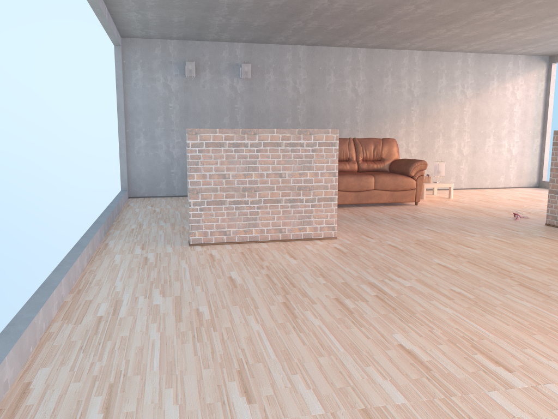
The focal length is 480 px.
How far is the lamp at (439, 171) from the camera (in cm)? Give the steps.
Edge pixels: (439, 161), (438, 182)
Physical size ≈ 34.9 cm
Apparent size = sqrt((439 - 438)^2 + (182 - 161)^2) = 21 px
Depth = focal length * physical size / apparent size = 480 * 34.9 / 21 = 797.7 cm
